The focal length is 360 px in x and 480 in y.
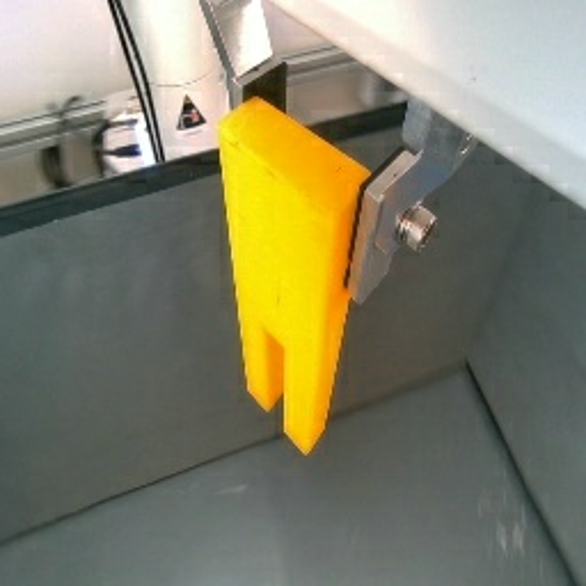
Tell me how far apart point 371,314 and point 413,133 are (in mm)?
284

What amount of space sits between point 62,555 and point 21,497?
0.057 m

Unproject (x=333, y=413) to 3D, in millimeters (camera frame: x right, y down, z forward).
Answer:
(51, 95, 387)

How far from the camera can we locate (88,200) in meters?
0.319

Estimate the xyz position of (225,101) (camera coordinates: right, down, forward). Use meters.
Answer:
(-0.080, -0.192, 0.472)

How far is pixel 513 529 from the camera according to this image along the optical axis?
1.110 feet

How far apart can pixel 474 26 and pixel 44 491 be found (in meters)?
0.424

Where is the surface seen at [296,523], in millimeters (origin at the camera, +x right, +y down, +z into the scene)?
(10, 165, 346)

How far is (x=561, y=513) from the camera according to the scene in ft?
1.063

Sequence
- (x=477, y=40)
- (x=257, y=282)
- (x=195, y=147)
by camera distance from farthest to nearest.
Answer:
(x=195, y=147), (x=257, y=282), (x=477, y=40)

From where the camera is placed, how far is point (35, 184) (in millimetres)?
659

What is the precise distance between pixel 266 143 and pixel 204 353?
0.253 metres

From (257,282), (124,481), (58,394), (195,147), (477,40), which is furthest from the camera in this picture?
(195,147)

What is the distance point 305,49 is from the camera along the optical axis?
0.767 m

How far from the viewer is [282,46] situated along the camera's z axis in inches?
29.70

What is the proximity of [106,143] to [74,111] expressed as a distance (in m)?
0.189

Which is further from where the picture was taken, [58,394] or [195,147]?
[195,147]

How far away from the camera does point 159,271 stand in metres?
0.329

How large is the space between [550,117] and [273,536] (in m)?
0.347

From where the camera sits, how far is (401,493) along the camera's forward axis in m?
0.356

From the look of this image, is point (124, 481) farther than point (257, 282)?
Yes

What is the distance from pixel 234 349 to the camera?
0.353 m

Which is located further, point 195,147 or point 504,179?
point 195,147
